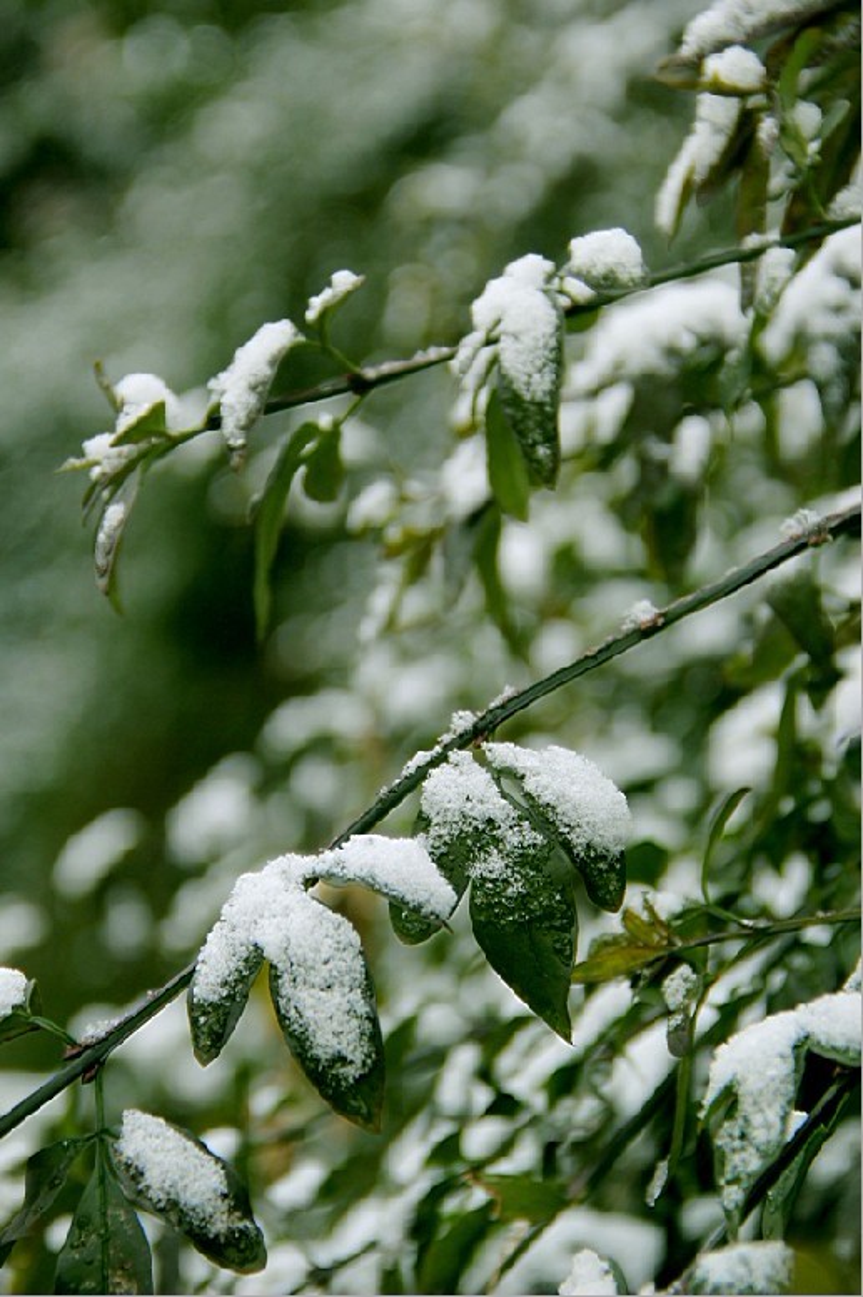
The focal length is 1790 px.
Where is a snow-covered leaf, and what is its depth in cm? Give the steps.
Position in the image: (328, 1007)
Edge pixels: (296, 890), (363, 1125)
Size in pixels = sqrt((363 - 296)^2 + (1125 - 890)^2) = 244 px
Real size ≈ 2.7 cm
Depth = focal length * real size / size in pixels = 1790 * 2.7 / 244 = 19.8 cm
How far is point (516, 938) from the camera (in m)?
0.202
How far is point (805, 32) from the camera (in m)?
0.262
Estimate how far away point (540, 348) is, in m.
0.241
